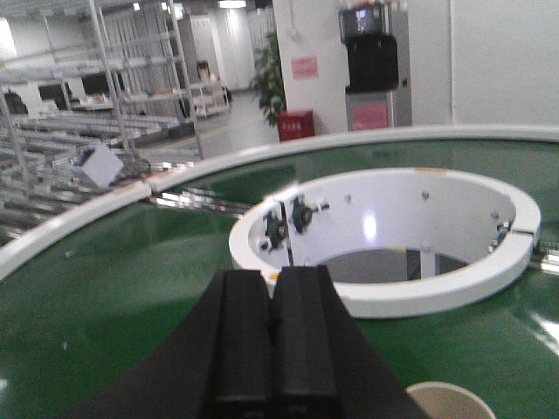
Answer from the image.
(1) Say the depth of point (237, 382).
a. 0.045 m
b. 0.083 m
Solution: b. 0.083 m
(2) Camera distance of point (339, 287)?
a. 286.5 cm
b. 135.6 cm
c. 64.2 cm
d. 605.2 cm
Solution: c. 64.2 cm
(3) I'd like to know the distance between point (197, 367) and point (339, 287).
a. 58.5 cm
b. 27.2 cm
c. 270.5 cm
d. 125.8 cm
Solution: a. 58.5 cm
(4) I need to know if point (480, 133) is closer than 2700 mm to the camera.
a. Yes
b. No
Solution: a. Yes
